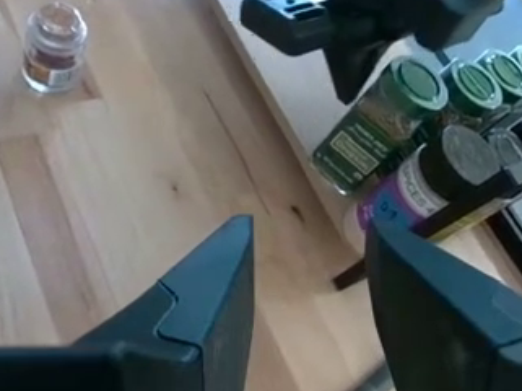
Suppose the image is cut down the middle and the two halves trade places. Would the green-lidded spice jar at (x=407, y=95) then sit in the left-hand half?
yes
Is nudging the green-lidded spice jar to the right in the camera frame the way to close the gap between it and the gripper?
no
